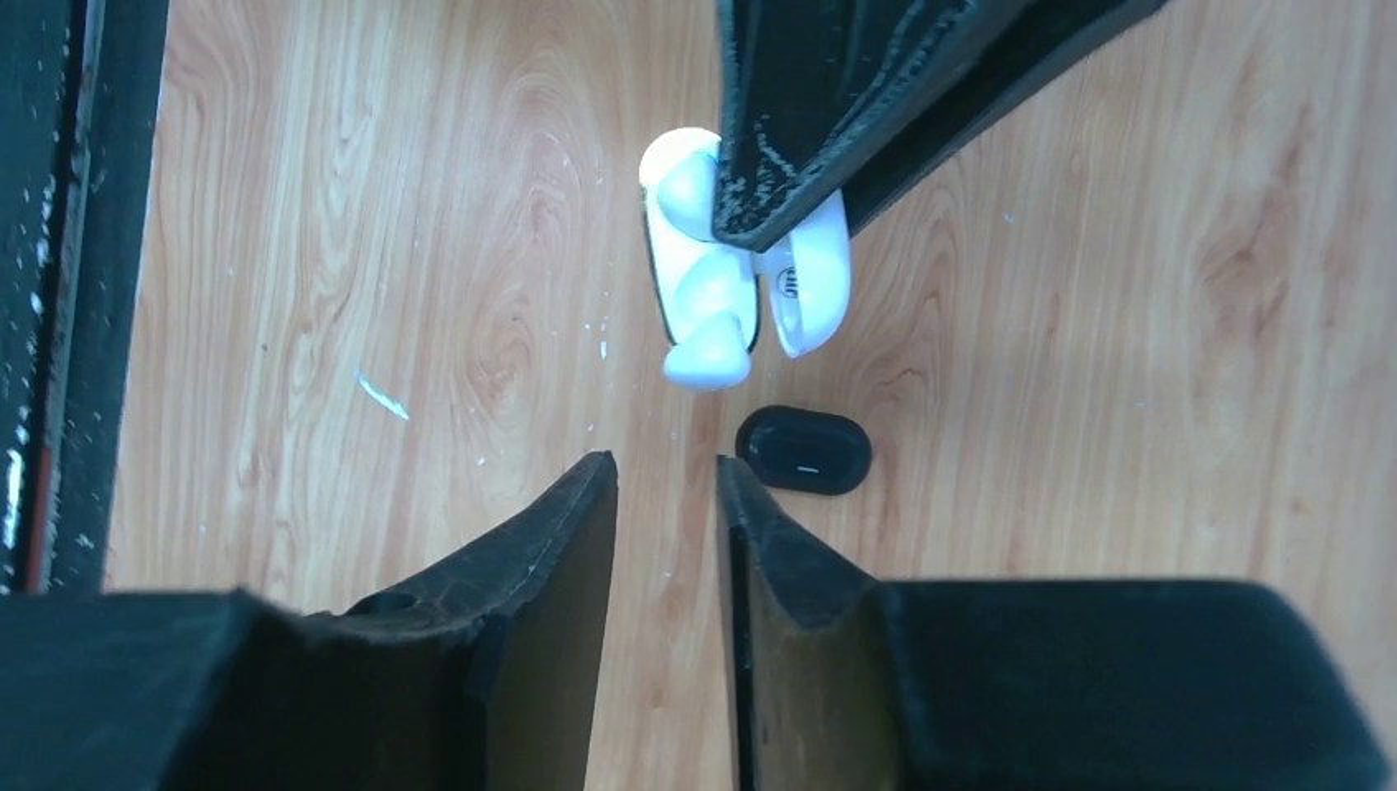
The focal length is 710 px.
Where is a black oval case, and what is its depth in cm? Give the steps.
Location: (808, 449)
Edges: (737, 440), (871, 461)
Size in pixels = sqrt((871 - 737)^2 + (461 - 440)^2) = 136 px
Real size: about 6.6 cm
Depth = focal length * real size / size in pixels = 710 * 6.6 / 136 = 34.5 cm
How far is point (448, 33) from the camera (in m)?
0.329
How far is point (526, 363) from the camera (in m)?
0.340
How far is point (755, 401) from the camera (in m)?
0.355
